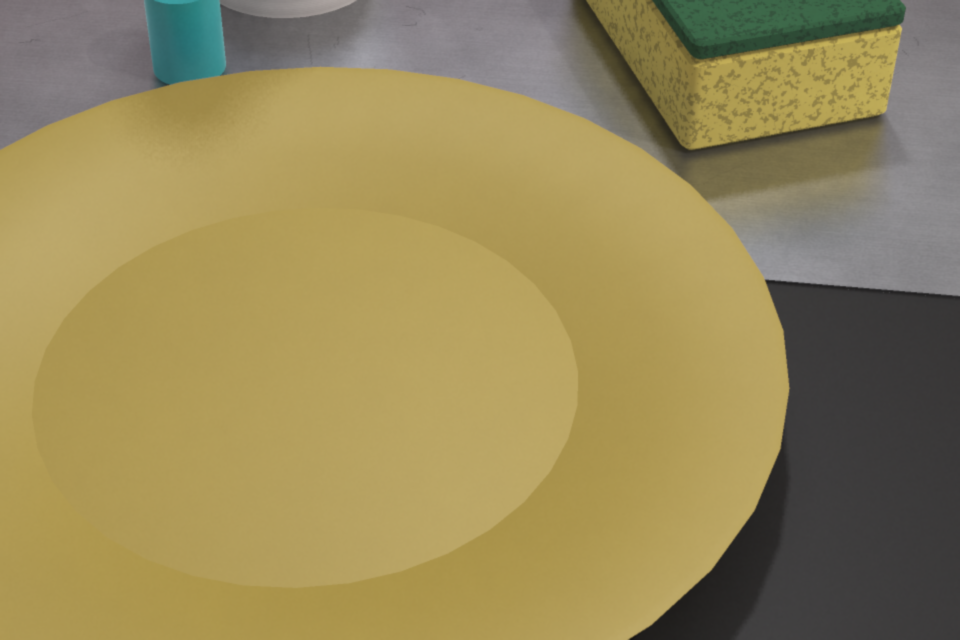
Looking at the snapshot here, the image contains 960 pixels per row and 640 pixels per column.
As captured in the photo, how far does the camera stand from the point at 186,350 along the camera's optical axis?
0.453 meters

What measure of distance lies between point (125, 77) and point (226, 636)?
22.8 cm

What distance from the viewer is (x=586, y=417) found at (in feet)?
1.427

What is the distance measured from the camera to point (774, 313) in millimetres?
446

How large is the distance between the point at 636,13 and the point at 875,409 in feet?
0.506

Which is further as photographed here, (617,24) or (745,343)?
(617,24)

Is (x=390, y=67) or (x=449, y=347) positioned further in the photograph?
(x=390, y=67)

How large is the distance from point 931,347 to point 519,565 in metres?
0.136

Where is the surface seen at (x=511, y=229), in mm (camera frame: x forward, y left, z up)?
(485, -8, 24)

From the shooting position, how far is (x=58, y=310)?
0.462 metres

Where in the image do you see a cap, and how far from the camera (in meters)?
[185, 39], 0.534 meters

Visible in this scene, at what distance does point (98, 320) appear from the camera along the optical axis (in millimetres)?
461

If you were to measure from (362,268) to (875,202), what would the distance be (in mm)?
146

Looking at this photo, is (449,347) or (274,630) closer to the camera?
(274,630)

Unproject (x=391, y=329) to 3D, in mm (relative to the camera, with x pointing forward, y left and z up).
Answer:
(459, 23, -2)

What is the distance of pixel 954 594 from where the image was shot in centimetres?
40.3

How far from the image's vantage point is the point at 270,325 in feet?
1.509

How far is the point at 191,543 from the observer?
40.6 cm
